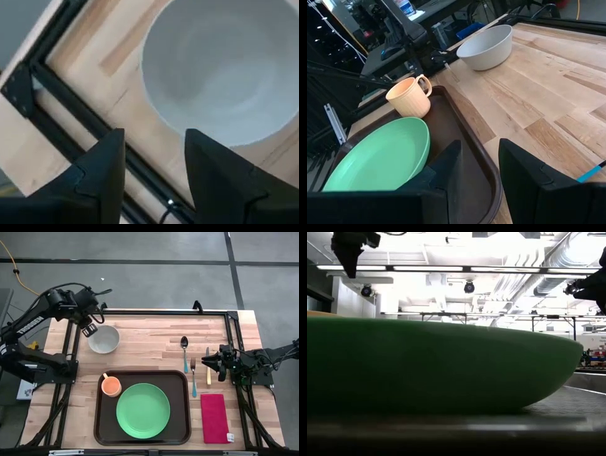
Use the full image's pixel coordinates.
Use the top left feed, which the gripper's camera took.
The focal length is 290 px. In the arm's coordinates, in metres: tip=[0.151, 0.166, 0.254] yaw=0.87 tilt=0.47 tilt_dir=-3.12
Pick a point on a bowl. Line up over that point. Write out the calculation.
Bowl: at (228, 61)
Going straight down, the gripper lands at: (207, 109)
Error right in the image ≈ 0.025 m
Error up in the image ≈ 0.059 m
Image right, in the arm's axes = (cos(yaw), sin(yaw)) = (cos(0.87), sin(0.87)) = (0.645, 0.764)
Image up, in the arm's axes = (-sin(yaw), cos(yaw)) = (-0.764, 0.645)
Move = error right * image right + error up * image up = 0.025 * (0.645, 0.764) + 0.059 * (-0.764, 0.645) = (-0.029, 0.057) m
Target = tip + move = (0.151, 0.166) + (-0.029, 0.057) = (0.122, 0.223) m
Distance to move = sqrt((-0.029)^2 + 0.057^2) = 0.064 m
Lined up before moving (within 0.02 m)? 0.064 >= 0.02, so no
